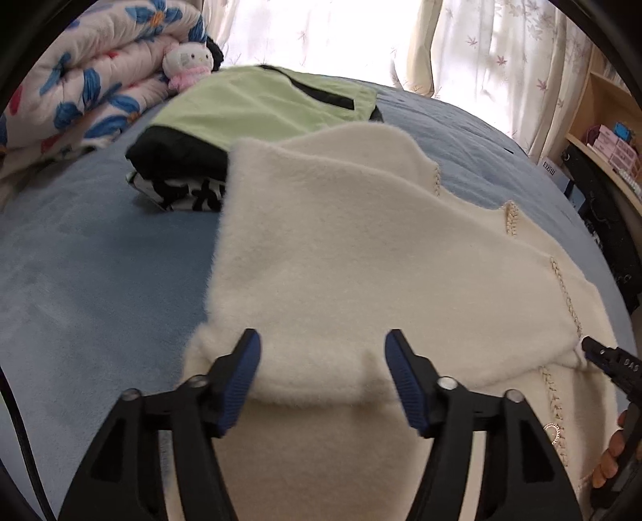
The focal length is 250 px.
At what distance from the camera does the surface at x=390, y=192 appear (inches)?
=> 7.1 inches
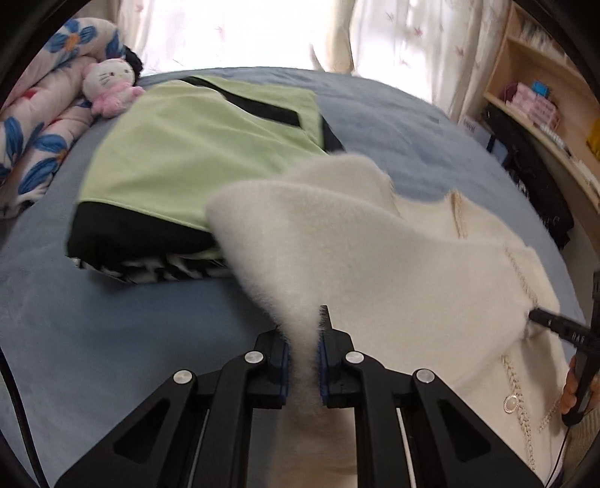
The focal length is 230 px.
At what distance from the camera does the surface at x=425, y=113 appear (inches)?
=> 26.3 inches
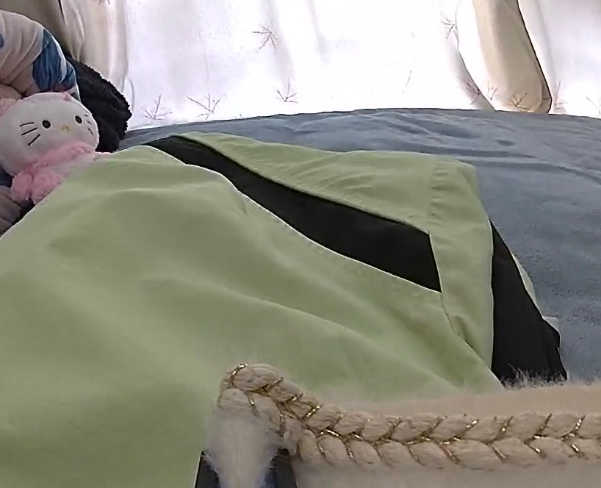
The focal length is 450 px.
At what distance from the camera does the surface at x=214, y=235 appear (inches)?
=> 8.0 inches
